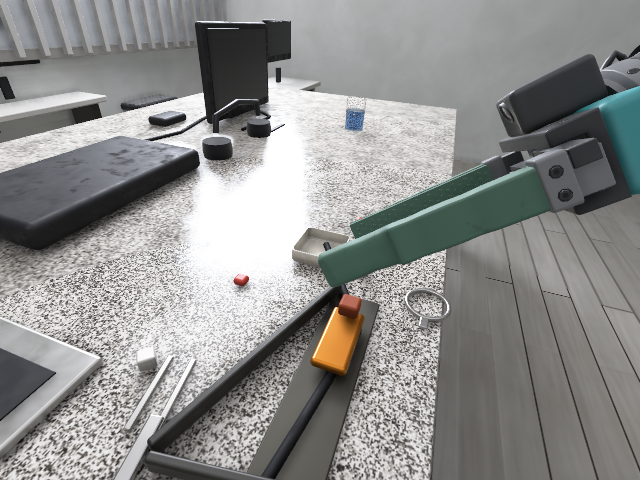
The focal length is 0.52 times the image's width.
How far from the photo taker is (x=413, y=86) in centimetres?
332.3

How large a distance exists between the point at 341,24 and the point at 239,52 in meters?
2.279

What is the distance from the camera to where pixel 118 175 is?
806mm

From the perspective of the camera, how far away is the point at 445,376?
4.396ft

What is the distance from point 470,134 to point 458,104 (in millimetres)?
319

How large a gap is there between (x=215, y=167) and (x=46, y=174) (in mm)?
408

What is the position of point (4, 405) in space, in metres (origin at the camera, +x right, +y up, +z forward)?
(-0.353, -0.185, 0.379)

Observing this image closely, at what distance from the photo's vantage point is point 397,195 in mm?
936

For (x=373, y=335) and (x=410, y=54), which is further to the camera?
(x=410, y=54)

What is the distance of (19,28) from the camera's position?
194.0cm

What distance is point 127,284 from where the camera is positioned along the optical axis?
1.900 feet

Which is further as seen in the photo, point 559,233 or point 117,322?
point 559,233

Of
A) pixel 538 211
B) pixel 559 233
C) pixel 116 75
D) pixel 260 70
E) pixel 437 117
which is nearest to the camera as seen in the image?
pixel 538 211

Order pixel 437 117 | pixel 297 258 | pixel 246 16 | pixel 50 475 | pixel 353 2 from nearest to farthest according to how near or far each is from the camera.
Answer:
1. pixel 50 475
2. pixel 297 258
3. pixel 437 117
4. pixel 353 2
5. pixel 246 16

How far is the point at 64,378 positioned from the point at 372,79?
3593mm

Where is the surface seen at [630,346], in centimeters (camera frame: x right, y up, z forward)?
(139.4, -47.8, 152.1)

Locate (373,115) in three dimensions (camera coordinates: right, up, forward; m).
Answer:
(0.272, 0.633, 1.722)

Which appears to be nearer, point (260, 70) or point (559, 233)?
point (260, 70)

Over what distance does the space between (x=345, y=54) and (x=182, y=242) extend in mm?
3314

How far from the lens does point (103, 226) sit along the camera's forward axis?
727mm

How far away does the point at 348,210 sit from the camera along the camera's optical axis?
0.847 meters

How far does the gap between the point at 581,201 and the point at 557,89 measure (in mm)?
61

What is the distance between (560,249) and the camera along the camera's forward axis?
217.3 centimetres
